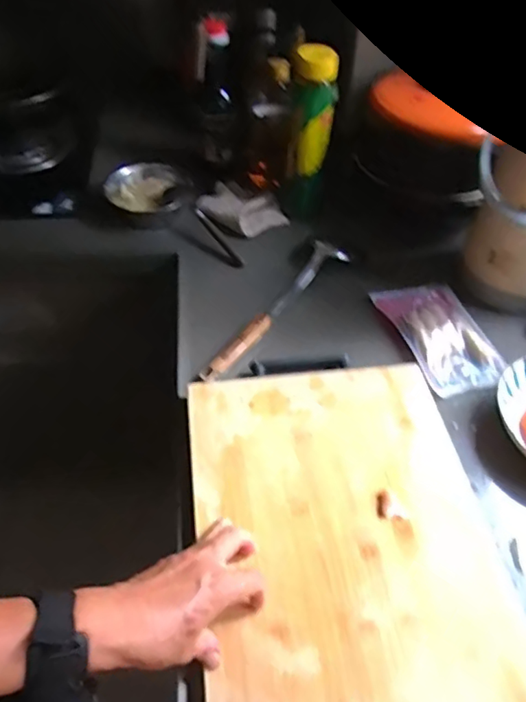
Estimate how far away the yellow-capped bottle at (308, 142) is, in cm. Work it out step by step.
Endpoints: (317, 42), (302, 219)
Physical size ≈ 26.3 cm
Size in the image = √((317 - 302)² + (219 - 42)²) = 178 px
Focal length ≈ 550 px
Distance from the camera = focal length × physical size / size in the image = 550 × 26.3 / 178 = 81.3 cm
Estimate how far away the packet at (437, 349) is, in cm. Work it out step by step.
Endpoints: (369, 294), (496, 384)
Physical size ≈ 20.2 cm
Size in the image = √((496 - 369)² + (384 - 294)²) = 156 px
Distance from the camera = focal length × physical size / size in the image = 550 × 20.2 / 156 = 71.2 cm
